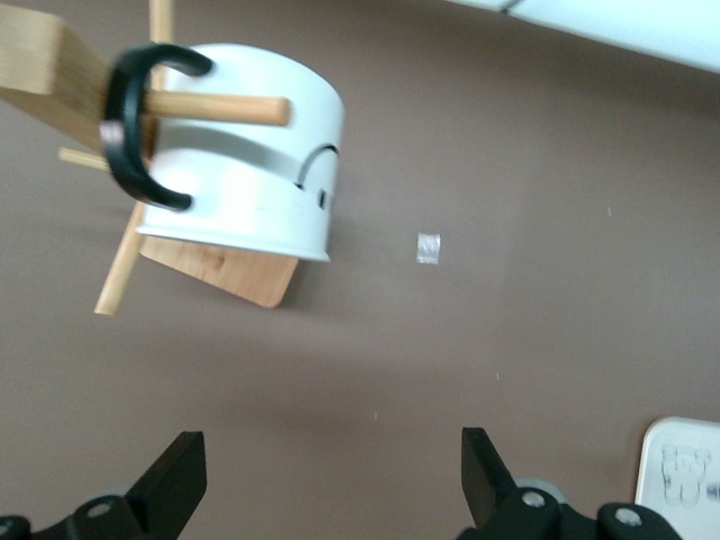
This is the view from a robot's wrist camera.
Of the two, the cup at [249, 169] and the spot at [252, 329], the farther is the spot at [252, 329].
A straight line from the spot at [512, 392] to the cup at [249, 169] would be 41 cm long.
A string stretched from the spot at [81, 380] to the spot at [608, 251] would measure 59 cm.
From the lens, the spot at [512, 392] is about 49 cm away.
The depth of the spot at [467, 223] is 49 cm.
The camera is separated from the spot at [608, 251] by 50 cm.
